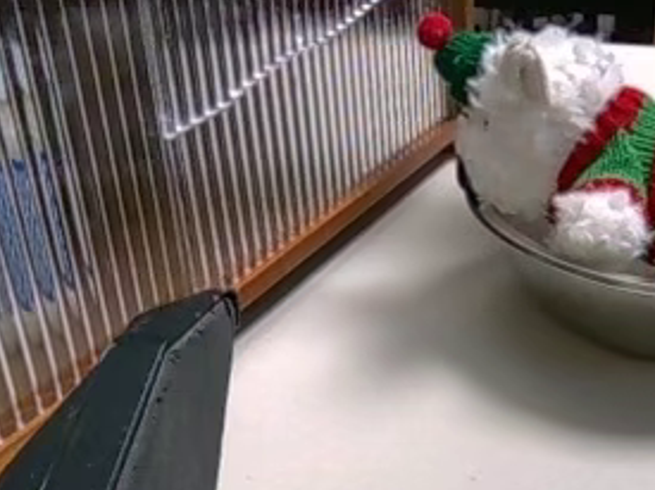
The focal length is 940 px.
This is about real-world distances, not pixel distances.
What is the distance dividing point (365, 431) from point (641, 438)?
8.3cm

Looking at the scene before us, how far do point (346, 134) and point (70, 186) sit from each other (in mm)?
153

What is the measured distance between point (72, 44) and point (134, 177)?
0.046 m

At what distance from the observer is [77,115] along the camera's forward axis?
279 mm

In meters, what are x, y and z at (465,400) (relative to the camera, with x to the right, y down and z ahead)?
(0.044, 0.050, 0.294)

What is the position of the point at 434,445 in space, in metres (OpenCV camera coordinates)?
(0.032, 0.060, 0.276)

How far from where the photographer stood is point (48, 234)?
0.901 ft

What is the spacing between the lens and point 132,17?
11.52 inches

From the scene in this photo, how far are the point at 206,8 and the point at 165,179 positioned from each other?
0.194 ft

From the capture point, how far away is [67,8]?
0.892 feet

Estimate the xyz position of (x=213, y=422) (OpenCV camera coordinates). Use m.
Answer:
(-0.012, 0.019, 0.101)

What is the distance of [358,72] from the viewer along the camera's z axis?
1.339 feet

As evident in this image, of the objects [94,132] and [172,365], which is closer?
[172,365]

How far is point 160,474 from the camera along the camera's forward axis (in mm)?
79

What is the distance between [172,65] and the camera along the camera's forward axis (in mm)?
310

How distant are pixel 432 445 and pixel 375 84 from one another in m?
0.196

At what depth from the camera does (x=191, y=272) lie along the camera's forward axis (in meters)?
0.331

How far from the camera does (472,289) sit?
0.365 metres

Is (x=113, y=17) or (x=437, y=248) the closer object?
(x=113, y=17)

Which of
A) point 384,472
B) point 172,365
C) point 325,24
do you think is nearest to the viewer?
point 172,365

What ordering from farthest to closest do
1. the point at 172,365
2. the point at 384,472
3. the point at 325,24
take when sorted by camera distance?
the point at 325,24, the point at 384,472, the point at 172,365

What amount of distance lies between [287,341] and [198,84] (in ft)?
0.310
